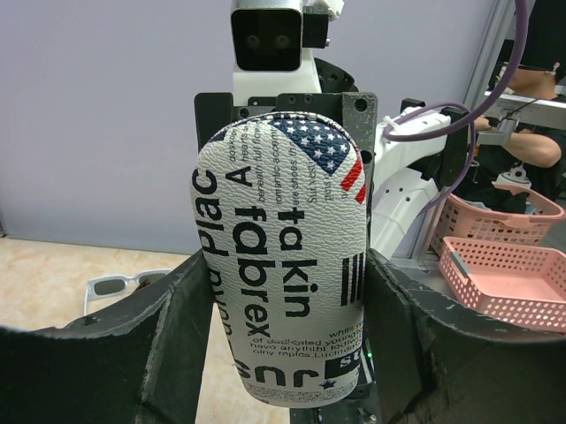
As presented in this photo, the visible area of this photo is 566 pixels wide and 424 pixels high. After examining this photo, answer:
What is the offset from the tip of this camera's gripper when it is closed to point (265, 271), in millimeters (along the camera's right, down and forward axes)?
(-9, 2, -25)

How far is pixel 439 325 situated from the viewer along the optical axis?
71mm

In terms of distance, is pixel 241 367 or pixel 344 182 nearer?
pixel 344 182

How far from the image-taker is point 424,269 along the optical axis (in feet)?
2.735

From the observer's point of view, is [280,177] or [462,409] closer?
[462,409]

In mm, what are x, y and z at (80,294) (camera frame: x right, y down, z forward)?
(-381, 151, 629)

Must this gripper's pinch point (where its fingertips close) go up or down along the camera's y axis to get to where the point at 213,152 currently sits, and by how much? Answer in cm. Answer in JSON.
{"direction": "up", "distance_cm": 3.8}

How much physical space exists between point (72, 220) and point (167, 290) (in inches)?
33.79

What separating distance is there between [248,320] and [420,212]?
1.491 ft

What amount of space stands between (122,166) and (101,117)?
0.355 ft

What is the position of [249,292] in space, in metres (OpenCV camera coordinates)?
(-0.014, 0.030, 0.129)

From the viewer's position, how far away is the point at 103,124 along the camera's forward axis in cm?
71.3

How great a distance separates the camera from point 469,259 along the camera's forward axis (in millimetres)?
826

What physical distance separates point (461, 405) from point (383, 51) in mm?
694

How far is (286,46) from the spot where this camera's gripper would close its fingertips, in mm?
132

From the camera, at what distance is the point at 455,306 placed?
86 mm

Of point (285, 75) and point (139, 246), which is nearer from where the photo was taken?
point (285, 75)

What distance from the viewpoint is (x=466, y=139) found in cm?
47.4

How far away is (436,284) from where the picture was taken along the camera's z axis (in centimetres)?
78.7

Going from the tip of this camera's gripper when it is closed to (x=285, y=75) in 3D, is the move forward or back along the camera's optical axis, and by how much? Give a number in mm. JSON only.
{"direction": "forward", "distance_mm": 68}

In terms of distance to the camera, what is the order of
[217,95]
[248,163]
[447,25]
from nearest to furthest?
[248,163] → [217,95] → [447,25]

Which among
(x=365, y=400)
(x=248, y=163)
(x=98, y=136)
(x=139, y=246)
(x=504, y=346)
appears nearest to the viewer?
(x=504, y=346)

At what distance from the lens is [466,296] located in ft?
2.278

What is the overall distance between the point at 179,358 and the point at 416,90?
0.713 metres

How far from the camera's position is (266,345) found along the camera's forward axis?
5.47 inches

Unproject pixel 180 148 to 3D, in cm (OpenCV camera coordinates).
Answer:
(-22.9, -13.7, 74.2)

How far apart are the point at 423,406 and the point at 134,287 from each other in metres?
0.656
